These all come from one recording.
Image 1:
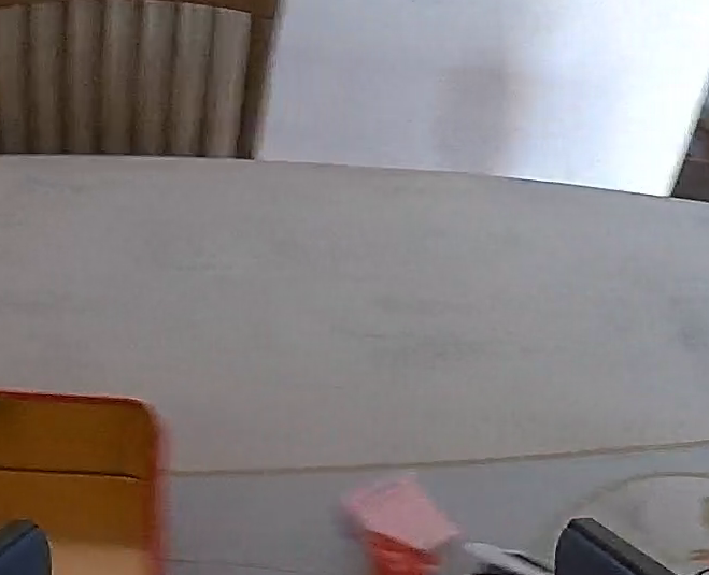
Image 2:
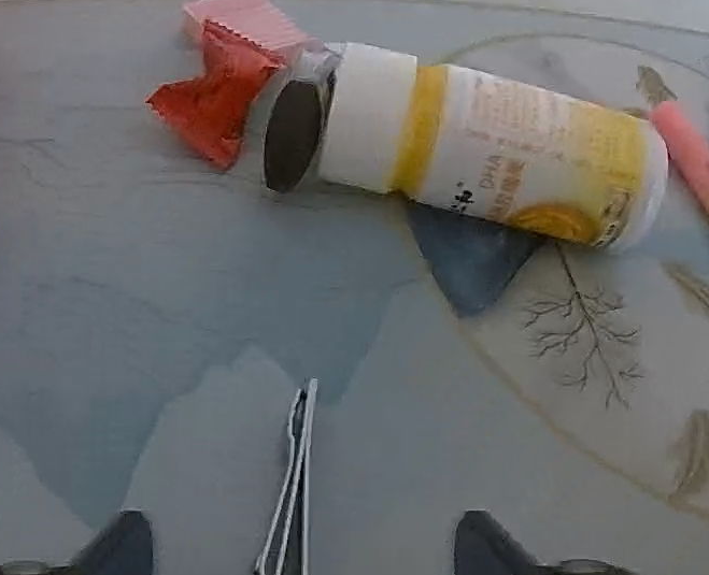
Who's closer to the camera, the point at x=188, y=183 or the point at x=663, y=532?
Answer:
the point at x=663, y=532
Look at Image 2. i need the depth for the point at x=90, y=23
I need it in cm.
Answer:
29.5 cm
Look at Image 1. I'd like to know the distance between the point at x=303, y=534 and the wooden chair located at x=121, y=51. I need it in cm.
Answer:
93.6 cm
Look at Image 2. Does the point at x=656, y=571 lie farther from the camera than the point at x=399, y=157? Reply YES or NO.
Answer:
NO
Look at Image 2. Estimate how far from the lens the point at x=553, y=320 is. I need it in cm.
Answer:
24.2 cm
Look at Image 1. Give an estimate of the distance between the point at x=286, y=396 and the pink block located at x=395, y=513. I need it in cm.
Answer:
9.5 cm
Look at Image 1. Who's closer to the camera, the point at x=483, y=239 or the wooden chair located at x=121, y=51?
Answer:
the point at x=483, y=239
